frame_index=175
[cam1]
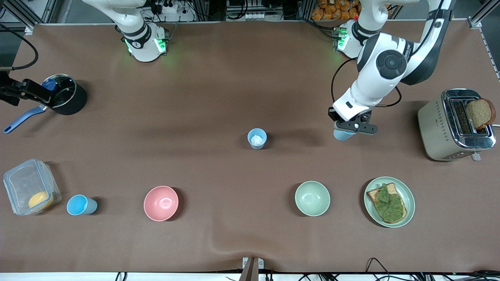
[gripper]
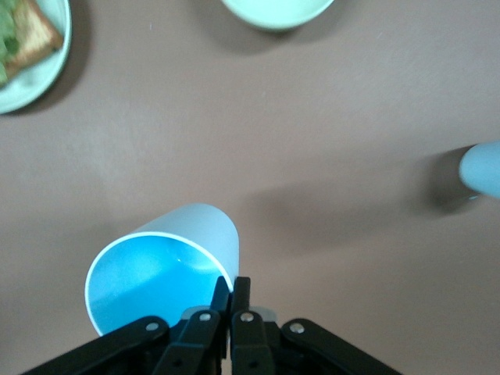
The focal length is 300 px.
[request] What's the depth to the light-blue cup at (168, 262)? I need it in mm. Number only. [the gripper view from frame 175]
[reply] 212
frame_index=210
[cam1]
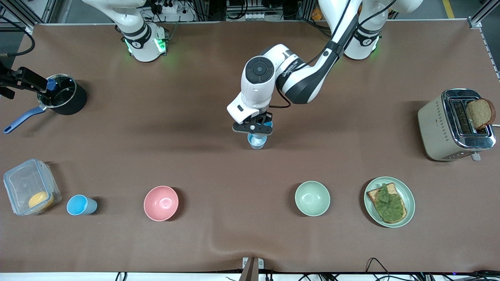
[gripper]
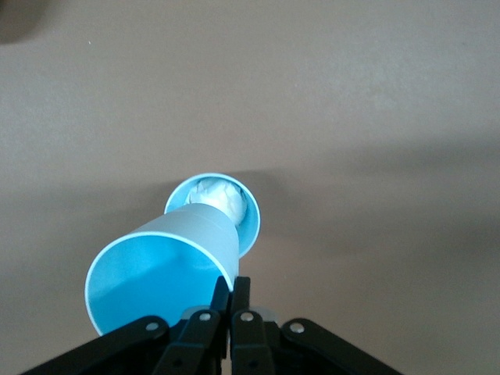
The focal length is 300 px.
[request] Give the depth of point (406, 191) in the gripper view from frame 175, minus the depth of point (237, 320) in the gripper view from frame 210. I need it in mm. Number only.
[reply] 246
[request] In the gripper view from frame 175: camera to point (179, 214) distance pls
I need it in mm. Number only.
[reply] 174
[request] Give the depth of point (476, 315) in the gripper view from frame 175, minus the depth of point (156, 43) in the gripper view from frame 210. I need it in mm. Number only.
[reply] 97
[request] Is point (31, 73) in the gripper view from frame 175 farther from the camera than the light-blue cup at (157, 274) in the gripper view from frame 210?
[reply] Yes.
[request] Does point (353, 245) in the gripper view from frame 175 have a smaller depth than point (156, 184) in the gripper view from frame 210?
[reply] No.
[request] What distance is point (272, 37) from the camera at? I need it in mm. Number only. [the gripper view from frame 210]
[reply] 294
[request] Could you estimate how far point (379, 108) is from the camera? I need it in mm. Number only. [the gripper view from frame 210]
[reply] 312
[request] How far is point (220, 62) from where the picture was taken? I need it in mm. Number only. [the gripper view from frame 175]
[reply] 336
